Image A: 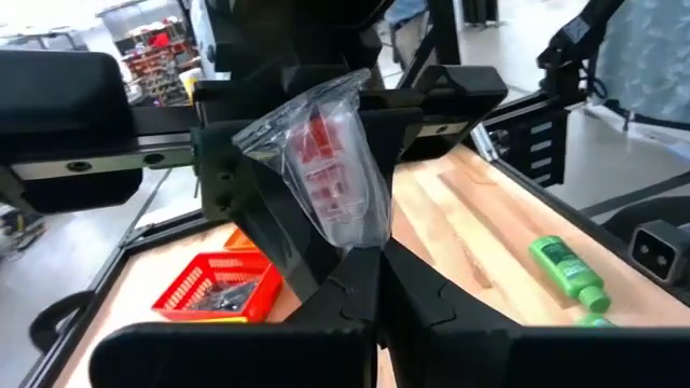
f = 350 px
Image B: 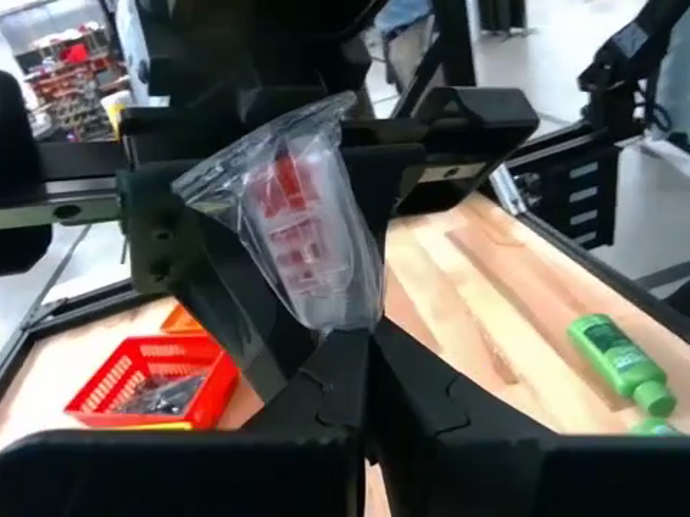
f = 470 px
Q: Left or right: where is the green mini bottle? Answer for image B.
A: Right
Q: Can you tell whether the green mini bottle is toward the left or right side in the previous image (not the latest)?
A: Right
